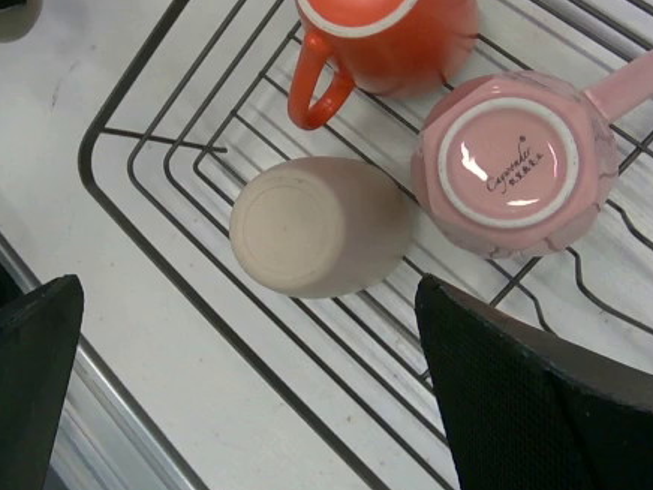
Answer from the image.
Suppose a tracker confused the two and placed the orange cup at x=385, y=2 at the handle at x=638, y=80's location. In the image, is its error toward the left or right?
1) left
2) right
-> 2) right
Which side of the handle needs a block so the orange cup at x=385, y=2 can't slide sideways into it, right or left, from the camera's view?
1) left
2) right
-> 1) left
Which side of centre would the rack at x=569, y=12 appear on in a copy of this photo wrongly mirrored left-to-right once, right or left?
1) left
2) right
-> 1) left
In a per-half count of items, which half's total, left or right, does the rack at x=569, y=12 add to?
1) right
2) left
-> 1) right
Is the claim 'the pink cup at x=515, y=158 is not on the left side of the photo' correct?
1) yes
2) no
-> 1) yes
If I poke the pink cup at x=515, y=158 on its left side, will it slide toward the centre of the photo?
1) no
2) yes
-> 1) no
